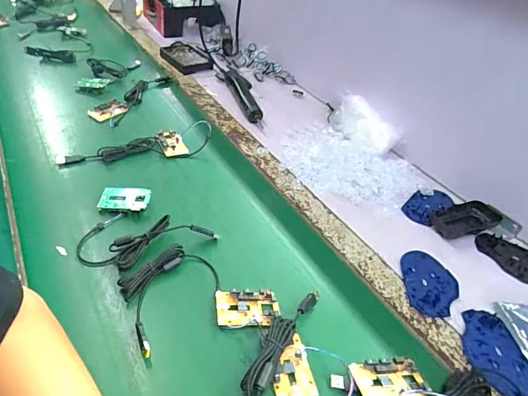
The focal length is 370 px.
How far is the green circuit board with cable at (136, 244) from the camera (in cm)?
54.5
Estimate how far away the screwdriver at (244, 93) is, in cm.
85.5
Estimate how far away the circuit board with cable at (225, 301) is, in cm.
46.5
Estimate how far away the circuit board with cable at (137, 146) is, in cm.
68.8
